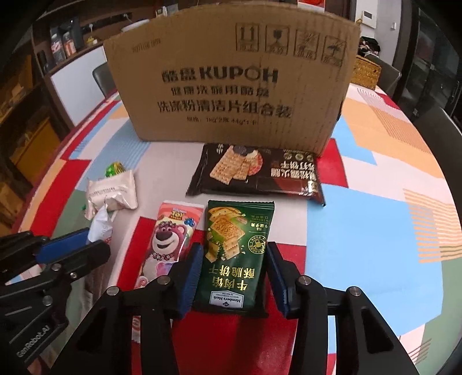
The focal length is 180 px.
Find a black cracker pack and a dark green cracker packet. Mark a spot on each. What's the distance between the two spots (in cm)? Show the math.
Black cracker pack: at (257, 176), depth ≈ 15.4 cm
Dark green cracker packet: at (234, 254), depth ≈ 10.7 cm
Offset in the image plane ≈ 5.8 cm
Depth offset = 15.4 - 10.7 = 4.7 cm
Straight-line distance = √(offset in the image plane² + depth offset²) = √(5.8² + 4.7²) = 7.5 cm
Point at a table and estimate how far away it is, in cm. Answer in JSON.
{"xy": [375, 231], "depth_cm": 13.3}
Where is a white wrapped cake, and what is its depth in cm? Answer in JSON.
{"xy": [111, 193], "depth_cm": 14.2}
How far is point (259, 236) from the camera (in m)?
0.113
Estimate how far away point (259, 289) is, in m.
0.098
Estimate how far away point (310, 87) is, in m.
0.114
